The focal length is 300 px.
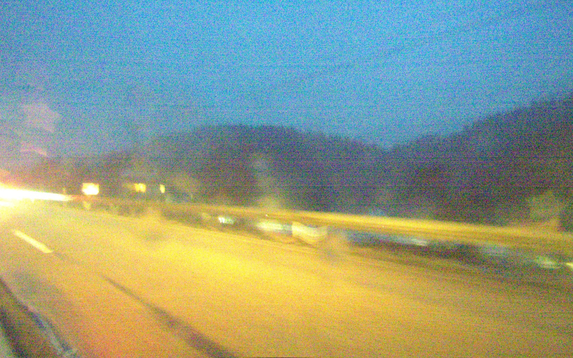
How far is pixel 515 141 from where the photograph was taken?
2130 cm

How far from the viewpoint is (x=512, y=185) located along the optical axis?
2008cm

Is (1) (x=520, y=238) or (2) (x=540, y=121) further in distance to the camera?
(2) (x=540, y=121)

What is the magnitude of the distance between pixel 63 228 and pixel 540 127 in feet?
80.8

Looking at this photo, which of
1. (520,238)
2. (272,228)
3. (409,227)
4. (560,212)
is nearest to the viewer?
(520,238)

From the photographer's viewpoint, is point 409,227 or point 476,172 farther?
point 476,172

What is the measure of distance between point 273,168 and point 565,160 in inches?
884

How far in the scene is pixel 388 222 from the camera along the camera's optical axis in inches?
240

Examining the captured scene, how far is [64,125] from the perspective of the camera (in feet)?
55.4

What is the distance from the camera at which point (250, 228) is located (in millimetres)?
30639

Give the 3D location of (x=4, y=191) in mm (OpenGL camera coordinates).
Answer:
(-20247, -969, -21727)

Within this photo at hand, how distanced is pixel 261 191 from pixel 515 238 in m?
26.9

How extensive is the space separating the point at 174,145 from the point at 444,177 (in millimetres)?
19407

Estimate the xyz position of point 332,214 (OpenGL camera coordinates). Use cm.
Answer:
(118, -83, -701)

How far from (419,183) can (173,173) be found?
19849 mm

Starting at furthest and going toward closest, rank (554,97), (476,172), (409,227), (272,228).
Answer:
1. (272,228)
2. (476,172)
3. (554,97)
4. (409,227)

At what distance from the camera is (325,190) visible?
52067mm

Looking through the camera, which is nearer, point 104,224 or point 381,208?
point 381,208

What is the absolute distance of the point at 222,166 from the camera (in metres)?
34.7

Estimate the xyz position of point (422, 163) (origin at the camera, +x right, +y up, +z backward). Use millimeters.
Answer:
(9572, 948, -20306)

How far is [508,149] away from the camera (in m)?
18.2

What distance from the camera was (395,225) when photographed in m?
6.06

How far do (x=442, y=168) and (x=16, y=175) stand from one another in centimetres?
9708
